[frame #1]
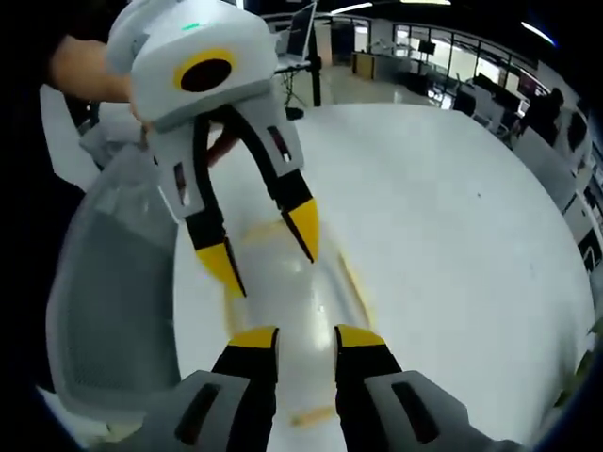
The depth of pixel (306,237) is 0.144 metres.
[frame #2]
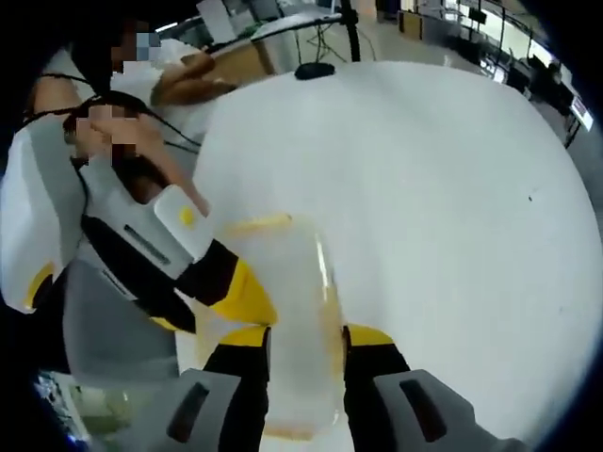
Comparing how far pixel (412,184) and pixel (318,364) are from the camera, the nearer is pixel (318,364).
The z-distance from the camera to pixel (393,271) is 0.190 metres.
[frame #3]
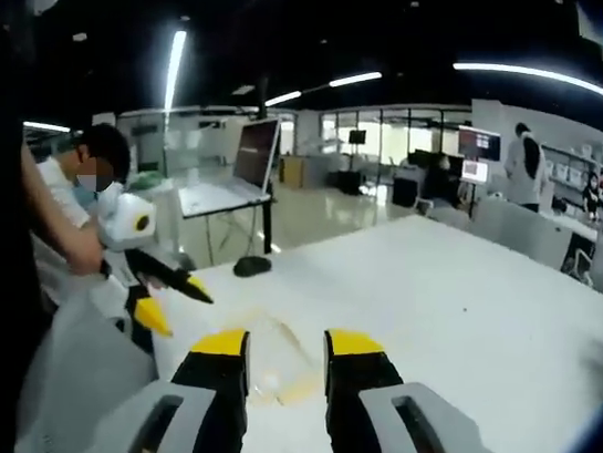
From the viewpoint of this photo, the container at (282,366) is 0.320 metres away.
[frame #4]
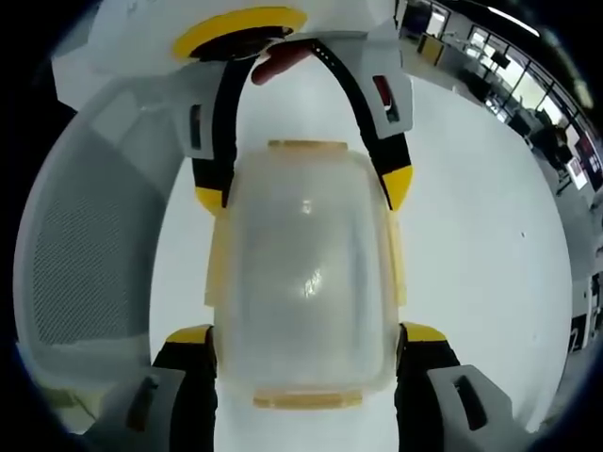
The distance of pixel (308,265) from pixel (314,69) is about 0.434 metres.
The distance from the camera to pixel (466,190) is 0.231 metres.
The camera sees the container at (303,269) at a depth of 0.168 metres.
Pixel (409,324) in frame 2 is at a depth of 0.165 metres.
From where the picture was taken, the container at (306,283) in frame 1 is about 0.239 metres away.
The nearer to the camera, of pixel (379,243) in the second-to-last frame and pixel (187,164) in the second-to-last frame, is pixel (379,243) in the second-to-last frame.
